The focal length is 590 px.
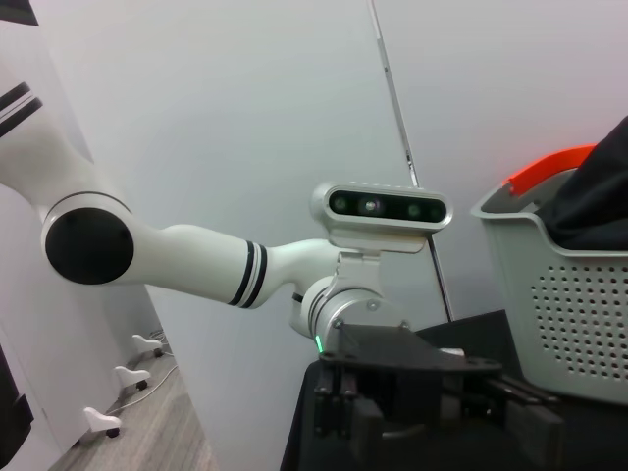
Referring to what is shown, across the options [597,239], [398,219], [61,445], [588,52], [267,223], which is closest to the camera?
[398,219]

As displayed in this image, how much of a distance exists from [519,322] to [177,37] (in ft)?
1.690

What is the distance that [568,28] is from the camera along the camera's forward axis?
683mm

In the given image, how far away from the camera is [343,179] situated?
0.751 meters

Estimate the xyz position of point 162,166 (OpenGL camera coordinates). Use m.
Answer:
(-0.208, 0.094, -0.785)

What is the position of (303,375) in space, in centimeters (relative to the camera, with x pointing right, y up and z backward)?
(-2.4, -19.6, -84.4)

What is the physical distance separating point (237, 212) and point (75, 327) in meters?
1.551

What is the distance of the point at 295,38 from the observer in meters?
0.706

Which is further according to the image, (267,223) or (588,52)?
(267,223)

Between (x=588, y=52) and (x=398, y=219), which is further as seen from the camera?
(x=588, y=52)

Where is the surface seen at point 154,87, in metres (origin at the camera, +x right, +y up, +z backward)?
(-0.209, 0.189, -0.756)

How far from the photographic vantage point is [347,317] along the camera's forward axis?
0.418 m

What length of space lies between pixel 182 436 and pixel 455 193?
1404 mm

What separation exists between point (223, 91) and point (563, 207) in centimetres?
42.8

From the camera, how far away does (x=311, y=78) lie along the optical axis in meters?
0.718

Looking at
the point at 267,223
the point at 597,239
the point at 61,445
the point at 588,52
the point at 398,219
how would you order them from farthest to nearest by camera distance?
the point at 61,445
the point at 267,223
the point at 588,52
the point at 597,239
the point at 398,219

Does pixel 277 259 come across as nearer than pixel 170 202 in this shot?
Yes

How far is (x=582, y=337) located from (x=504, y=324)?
0.682 feet

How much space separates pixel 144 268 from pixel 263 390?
0.463 meters

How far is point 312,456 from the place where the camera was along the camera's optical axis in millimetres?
595

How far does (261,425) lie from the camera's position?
2.909ft

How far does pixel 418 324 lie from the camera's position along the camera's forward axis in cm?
79.0

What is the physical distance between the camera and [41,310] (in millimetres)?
1947
